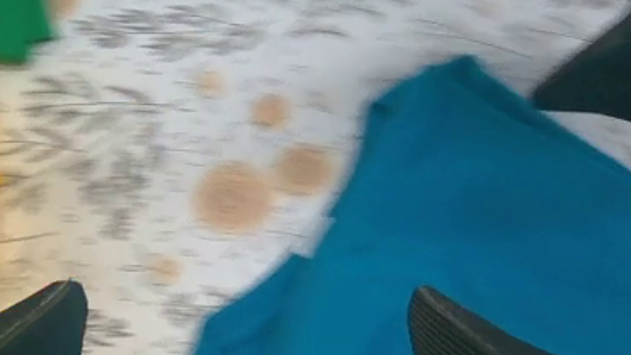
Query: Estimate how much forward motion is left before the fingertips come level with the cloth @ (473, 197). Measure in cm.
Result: Roughly 13.9 centimeters ahead of the tips.
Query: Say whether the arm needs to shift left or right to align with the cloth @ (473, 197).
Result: I'm going with right.
